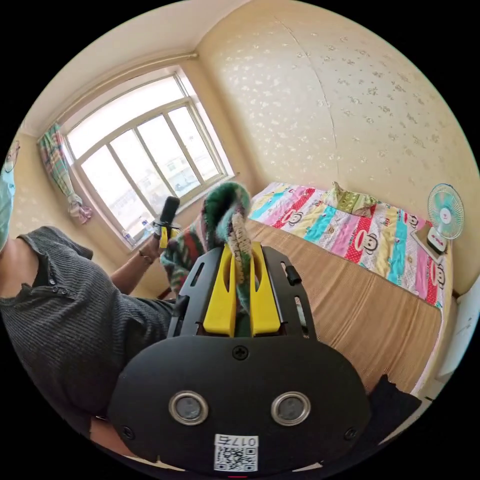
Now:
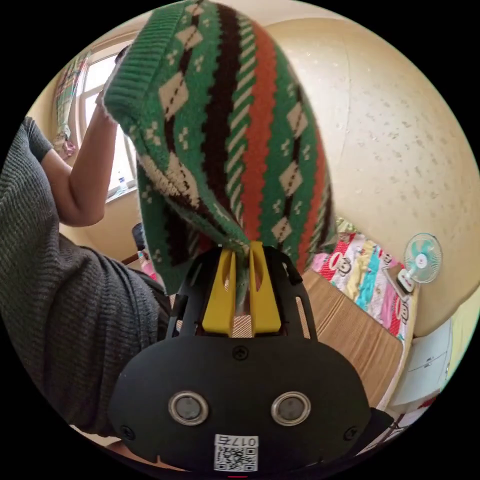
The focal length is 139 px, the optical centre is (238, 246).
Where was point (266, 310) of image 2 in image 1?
moved
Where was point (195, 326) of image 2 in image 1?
on the gripper
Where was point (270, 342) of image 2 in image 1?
on the gripper
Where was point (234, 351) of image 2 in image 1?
on the gripper
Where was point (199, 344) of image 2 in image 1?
on the gripper
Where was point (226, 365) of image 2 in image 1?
on the gripper
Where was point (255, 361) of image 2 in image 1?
on the gripper
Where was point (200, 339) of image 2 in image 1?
on the gripper
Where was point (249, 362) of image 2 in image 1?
on the gripper
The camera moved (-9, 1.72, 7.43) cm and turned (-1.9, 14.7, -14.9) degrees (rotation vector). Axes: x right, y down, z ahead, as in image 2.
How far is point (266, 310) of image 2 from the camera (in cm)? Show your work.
Match in image 1: it moved, so can't triangulate
Depth by eye ≈ 6.7 cm
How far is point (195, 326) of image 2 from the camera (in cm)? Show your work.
Match in image 1: it moves with the camera, so can't triangulate
Depth by eye ≈ 5.9 cm
